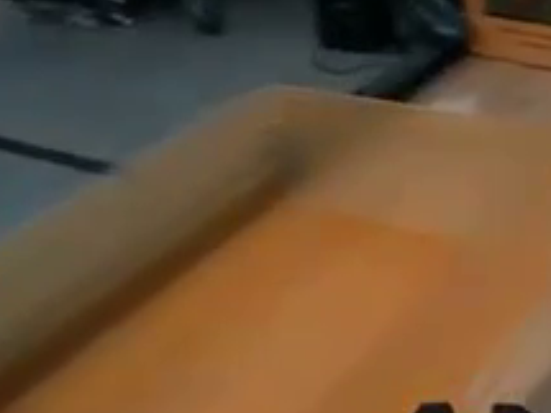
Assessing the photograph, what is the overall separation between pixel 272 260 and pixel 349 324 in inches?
2.90

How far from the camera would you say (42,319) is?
37.9 cm

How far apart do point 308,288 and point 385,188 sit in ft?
0.23

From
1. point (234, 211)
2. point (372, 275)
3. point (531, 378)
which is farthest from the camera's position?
point (234, 211)

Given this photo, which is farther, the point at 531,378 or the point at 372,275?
the point at 372,275

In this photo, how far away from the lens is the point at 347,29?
3274 millimetres

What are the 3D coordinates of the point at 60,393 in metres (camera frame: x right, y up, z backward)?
(-0.090, -0.081, -0.366)

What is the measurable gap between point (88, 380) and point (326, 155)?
0.17m

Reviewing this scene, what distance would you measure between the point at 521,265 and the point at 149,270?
0.18m

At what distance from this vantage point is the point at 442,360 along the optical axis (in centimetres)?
29.6

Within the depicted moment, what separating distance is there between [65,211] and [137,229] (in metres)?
0.04

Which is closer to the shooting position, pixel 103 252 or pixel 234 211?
pixel 103 252

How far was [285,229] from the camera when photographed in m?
0.45

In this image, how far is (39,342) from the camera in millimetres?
379

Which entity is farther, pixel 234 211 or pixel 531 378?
pixel 234 211

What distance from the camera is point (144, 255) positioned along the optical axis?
1.377 feet

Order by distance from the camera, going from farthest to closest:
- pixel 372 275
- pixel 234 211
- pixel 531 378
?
pixel 234 211
pixel 372 275
pixel 531 378

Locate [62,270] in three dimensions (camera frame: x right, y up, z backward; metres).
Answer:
(-0.092, -0.030, -0.386)

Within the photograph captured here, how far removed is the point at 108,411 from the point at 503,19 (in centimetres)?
39.6

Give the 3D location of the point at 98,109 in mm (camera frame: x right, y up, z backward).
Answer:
(-605, 332, -3125)

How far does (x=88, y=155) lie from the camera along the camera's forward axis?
2.77m

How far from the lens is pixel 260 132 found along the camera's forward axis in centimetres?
45.8

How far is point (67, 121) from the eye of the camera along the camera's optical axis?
304.4 cm
